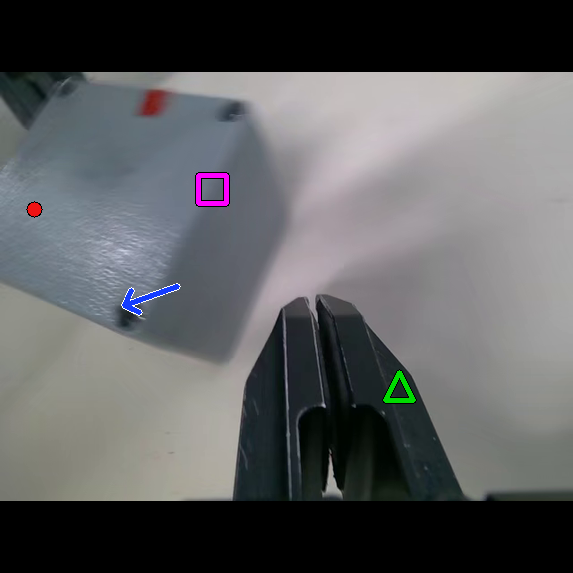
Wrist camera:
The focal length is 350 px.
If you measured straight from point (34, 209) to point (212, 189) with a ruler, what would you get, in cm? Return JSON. {"estimate_cm": 5.6}
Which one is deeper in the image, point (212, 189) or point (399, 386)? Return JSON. {"estimate": "point (212, 189)"}
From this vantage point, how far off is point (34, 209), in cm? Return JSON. {"estimate_cm": 10.5}
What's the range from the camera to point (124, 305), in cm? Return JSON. {"estimate_cm": 9.1}
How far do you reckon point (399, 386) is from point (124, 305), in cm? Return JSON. {"estimate_cm": 6.9}
